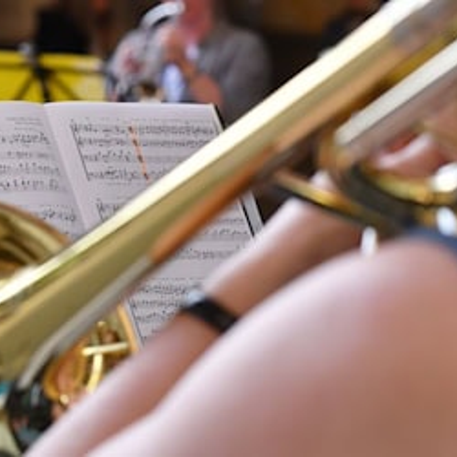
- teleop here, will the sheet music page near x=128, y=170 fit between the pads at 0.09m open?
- No
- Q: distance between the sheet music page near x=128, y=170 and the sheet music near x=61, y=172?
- 0.07m
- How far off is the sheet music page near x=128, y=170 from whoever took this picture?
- 2.18m
